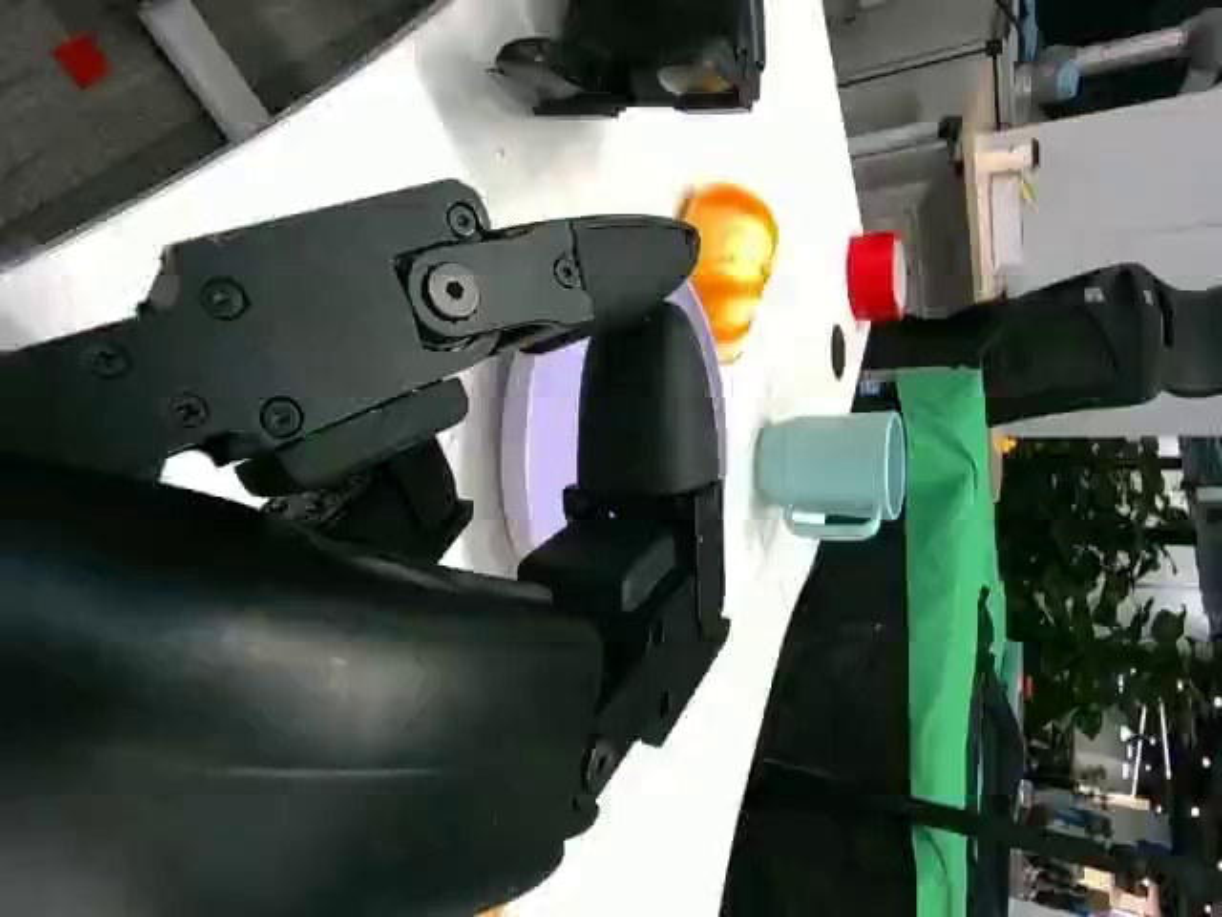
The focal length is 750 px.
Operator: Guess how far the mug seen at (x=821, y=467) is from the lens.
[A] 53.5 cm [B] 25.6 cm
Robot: [A]
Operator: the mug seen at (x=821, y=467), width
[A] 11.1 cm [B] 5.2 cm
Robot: [A]
